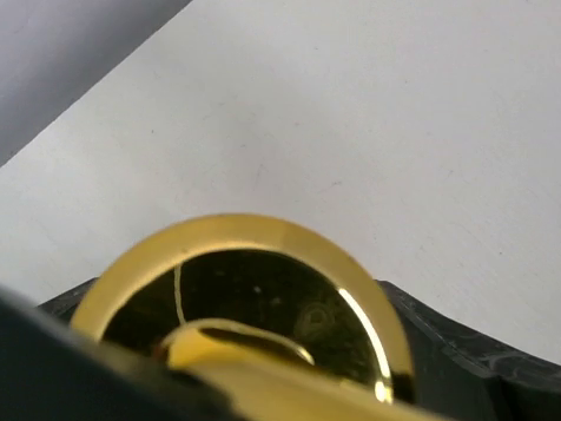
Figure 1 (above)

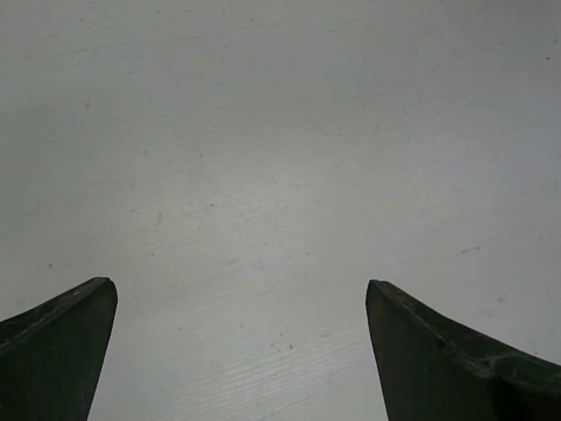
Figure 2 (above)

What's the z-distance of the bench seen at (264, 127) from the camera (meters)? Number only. 0.365
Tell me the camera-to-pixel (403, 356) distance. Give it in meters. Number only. 0.113
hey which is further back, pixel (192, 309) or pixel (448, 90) pixel (448, 90)
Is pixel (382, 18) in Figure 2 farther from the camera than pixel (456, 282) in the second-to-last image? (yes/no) Yes
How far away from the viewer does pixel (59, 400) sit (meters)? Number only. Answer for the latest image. 0.105
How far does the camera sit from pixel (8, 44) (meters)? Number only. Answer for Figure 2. 0.322
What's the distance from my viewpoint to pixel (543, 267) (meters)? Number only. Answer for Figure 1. 0.332
